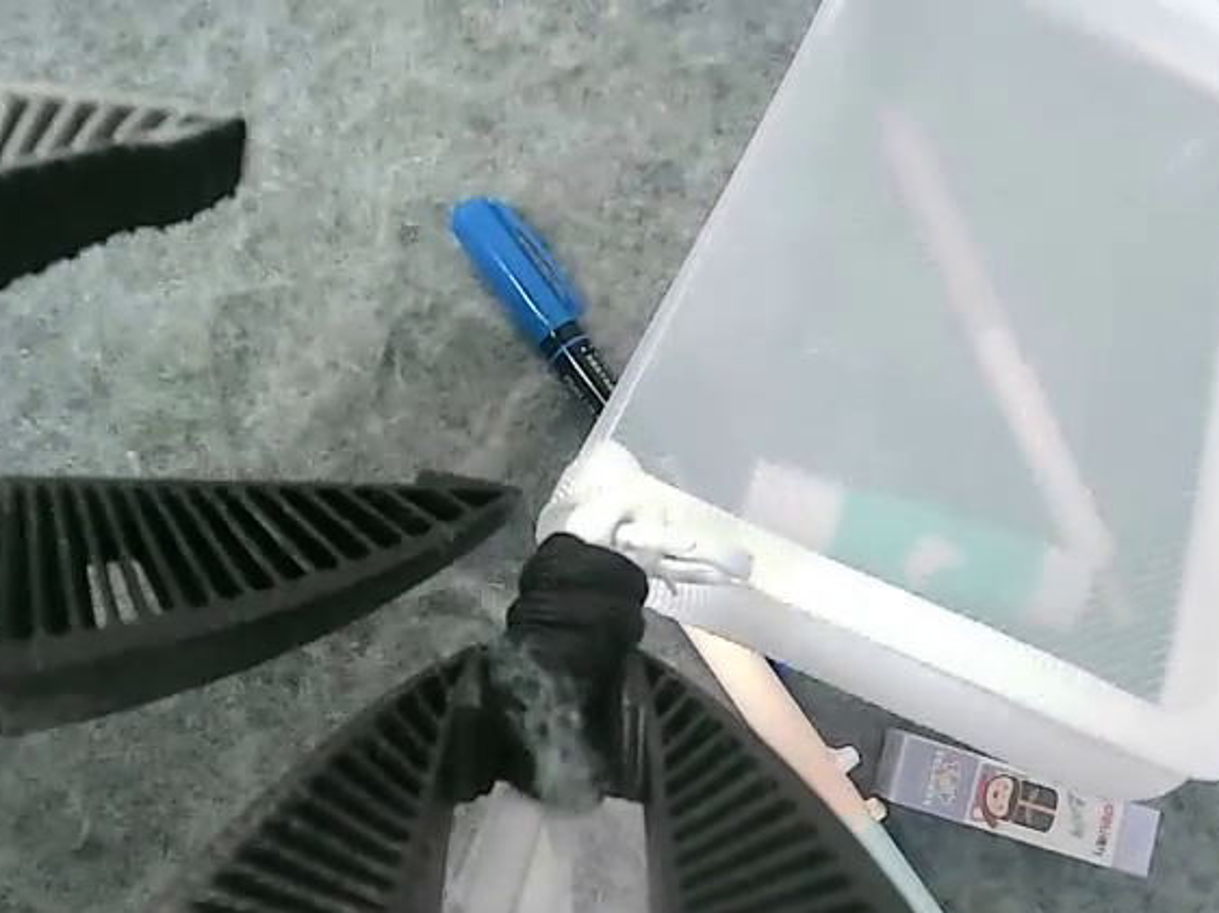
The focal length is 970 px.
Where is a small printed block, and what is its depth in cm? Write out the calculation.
Location: (1007, 801)
Edges: (879, 762), (1151, 843)
Size in the image = sqrt((1151 - 879)^2 + (843 - 762)^2) = 284 px
Physical size ≈ 6.5 cm
Distance from the camera = focal length * physical size / size in the image = 970 * 6.5 / 284 = 22.2 cm
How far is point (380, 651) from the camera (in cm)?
23.8
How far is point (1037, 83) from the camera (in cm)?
26.5
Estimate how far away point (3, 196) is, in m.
0.126
